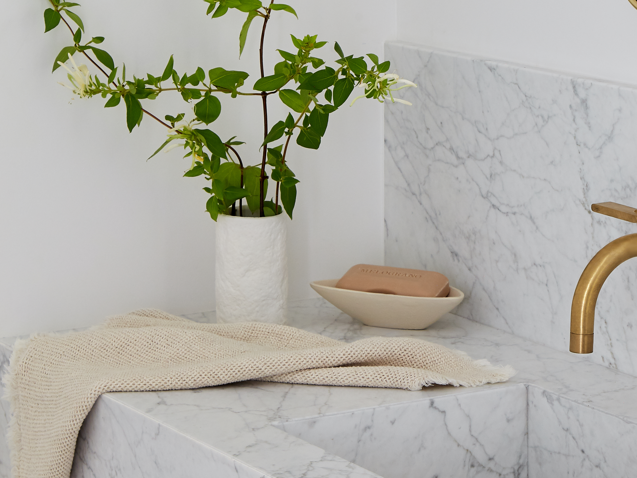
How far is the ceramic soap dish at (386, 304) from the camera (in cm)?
311.3
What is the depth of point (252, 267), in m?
3.106
